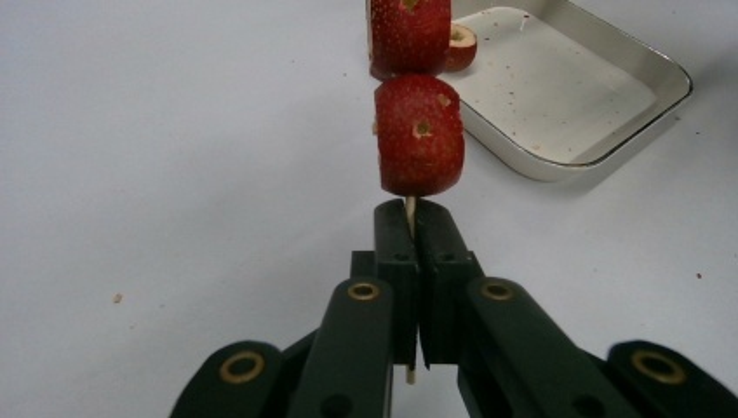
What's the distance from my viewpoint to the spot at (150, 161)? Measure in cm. about 16.9 cm
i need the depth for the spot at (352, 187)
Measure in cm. about 17.2 cm
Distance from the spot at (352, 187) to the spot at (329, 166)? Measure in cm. about 1.6 cm
